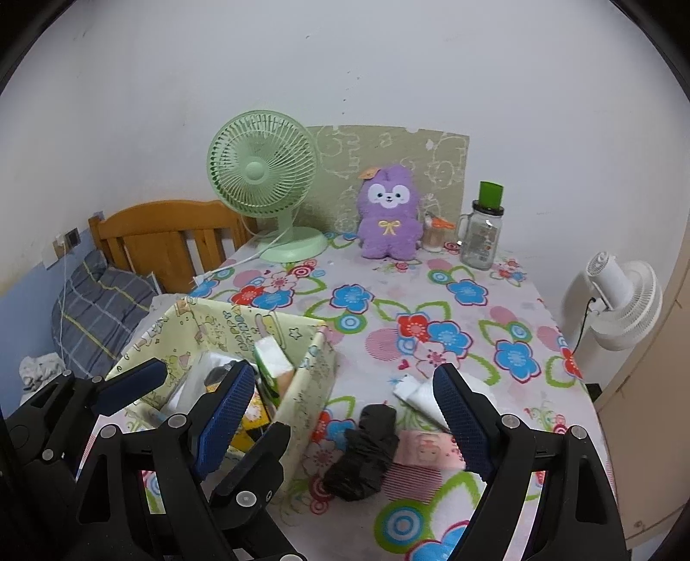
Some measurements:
Where along the depth axis is the point at column 379, row 452, counting from the camera?
Answer:
20.8 centimeters
Let me know the depth of the point at column 382, row 471.
Answer:
19.8 centimeters
Which is nearer to us in this shot, the point at column 233, row 312 or the point at column 489, row 120?
Answer:
the point at column 233, row 312
Report the depth value at the point at column 379, row 420.
Answer:
24.1 centimeters
Along the viewing direction, how far away is the point at column 513, row 269?
Answer:
53.5 centimeters
Checking: how far is the point at column 194, row 244 from my camera right now?
Answer:
80.0 centimeters
